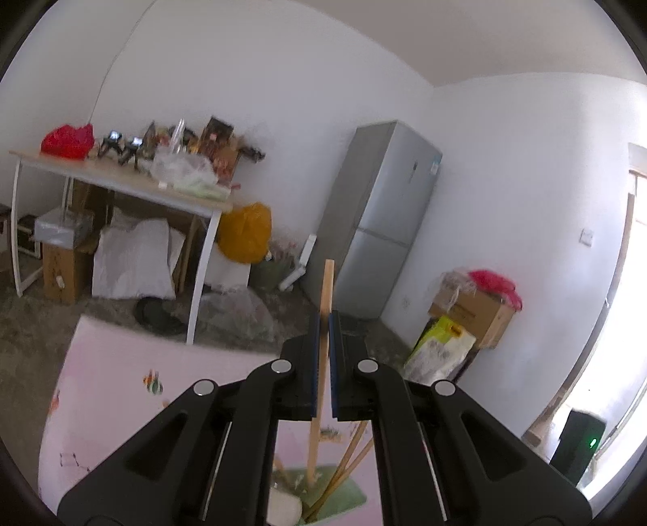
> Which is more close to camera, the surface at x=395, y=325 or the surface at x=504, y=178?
The surface at x=504, y=178.
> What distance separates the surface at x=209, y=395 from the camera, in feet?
Around 0.2 feet.
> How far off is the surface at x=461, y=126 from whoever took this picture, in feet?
Around 5.8 feet.
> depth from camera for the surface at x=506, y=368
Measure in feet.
Around 3.5 feet.
